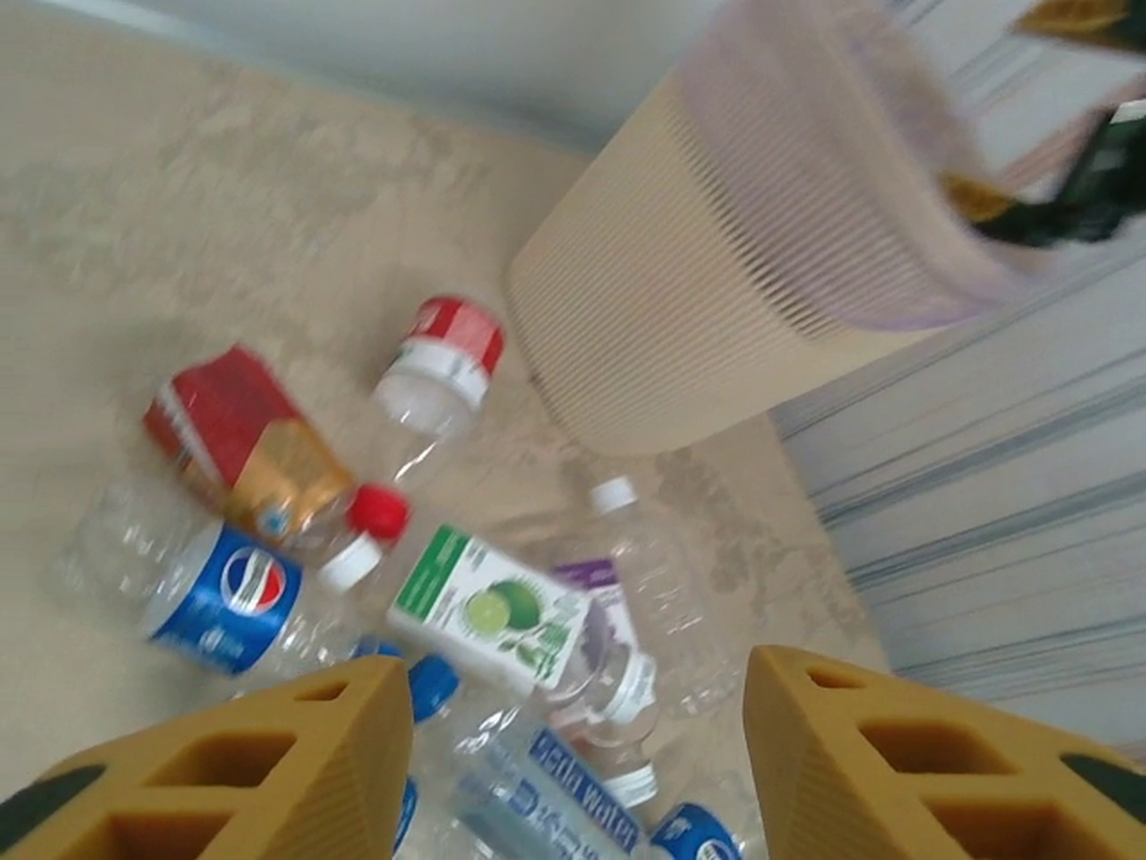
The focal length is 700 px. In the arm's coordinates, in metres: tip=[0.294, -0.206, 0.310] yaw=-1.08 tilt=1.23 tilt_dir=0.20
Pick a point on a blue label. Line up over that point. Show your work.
Blue label: pixel (242, 592)
Going straight down, the gripper lands: below the picture
Offset right in the picture ≈ 0.001 m
Offset up in the picture ≈ 0.093 m
Picture right, in the arm's axes = (cos(yaw), sin(yaw)) = (cos(-1.08), sin(-1.08)) = (0.471, -0.882)
Picture up, in the arm's axes = (-sin(yaw), cos(yaw)) = (0.882, 0.471)
Move = offset right × picture right + offset up × picture up = 0.001 × (0.471, -0.882) + 0.093 × (0.882, 0.471) = (0.082, 0.043) m
New position = tip + move = (0.294, -0.206) + (0.082, 0.043) = (0.376, -0.163) m
Length of the move = √(0.082² + 0.043²) = 0.093 m
Lined up before moving (within 0.02 m)? 0.093 ≥ 0.02, so no
